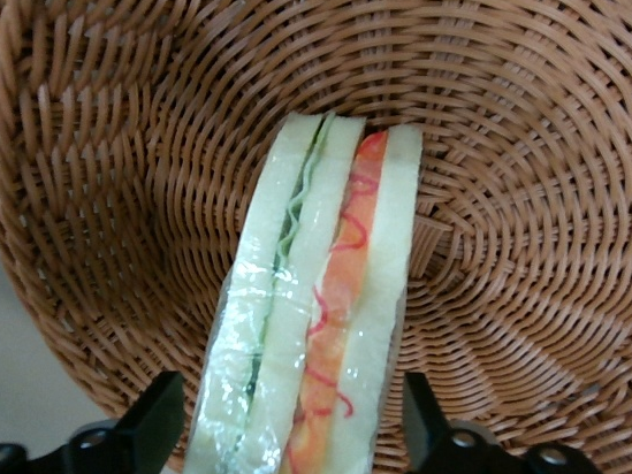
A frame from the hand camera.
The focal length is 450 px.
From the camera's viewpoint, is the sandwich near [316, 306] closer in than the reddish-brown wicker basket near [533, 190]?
yes
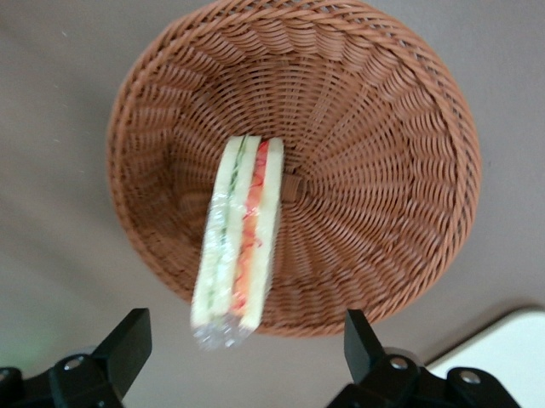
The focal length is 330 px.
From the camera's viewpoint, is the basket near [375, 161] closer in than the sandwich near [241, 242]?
no
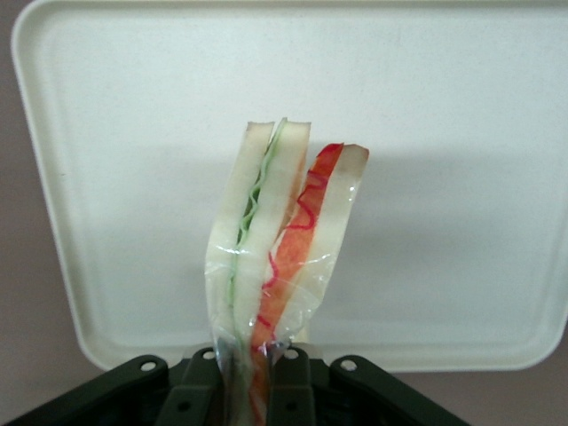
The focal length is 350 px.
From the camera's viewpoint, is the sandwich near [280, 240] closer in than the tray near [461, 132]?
yes
